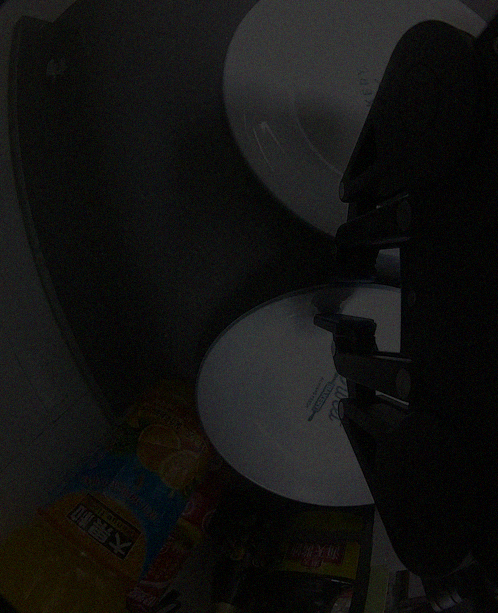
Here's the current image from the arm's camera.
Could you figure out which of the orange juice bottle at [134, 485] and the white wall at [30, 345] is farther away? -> The white wall
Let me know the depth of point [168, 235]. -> 18.6 cm
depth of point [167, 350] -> 22.4 cm
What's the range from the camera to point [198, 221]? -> 17.6 cm
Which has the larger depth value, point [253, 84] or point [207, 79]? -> Point [207, 79]
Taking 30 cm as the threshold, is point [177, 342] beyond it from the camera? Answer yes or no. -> No
